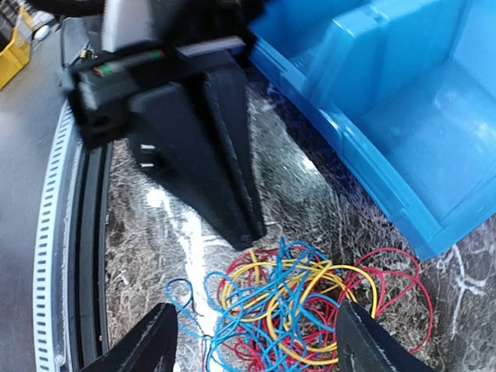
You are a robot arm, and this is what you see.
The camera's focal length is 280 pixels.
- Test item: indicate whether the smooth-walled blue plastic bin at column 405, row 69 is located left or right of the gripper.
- Right
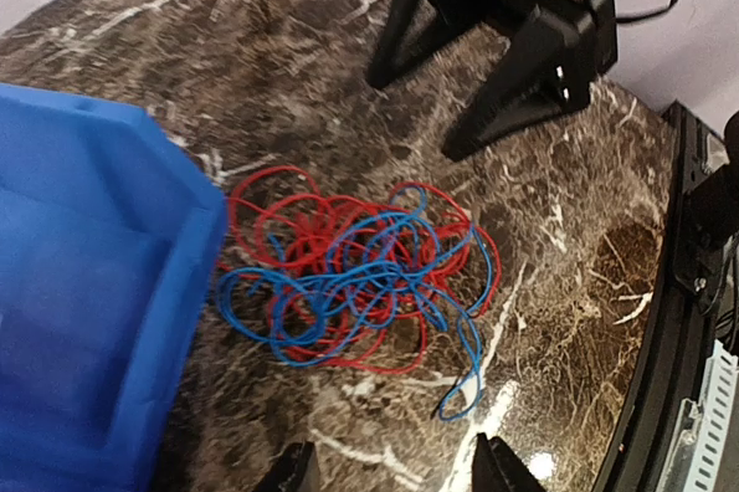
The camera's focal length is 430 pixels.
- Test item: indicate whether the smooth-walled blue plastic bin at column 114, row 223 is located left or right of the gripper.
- Left
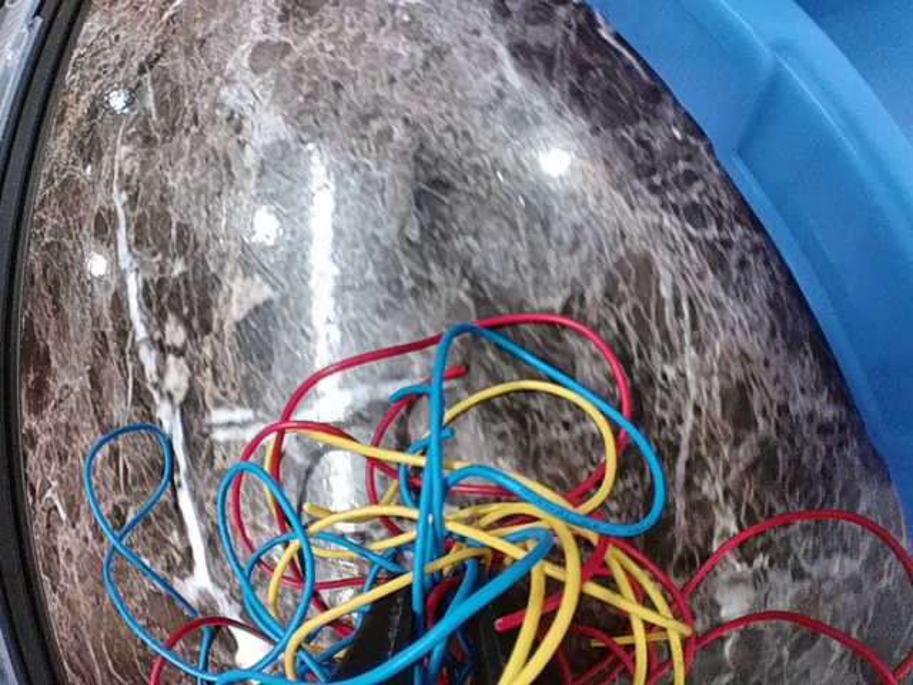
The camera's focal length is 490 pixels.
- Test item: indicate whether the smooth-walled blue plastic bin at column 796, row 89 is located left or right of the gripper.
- Right
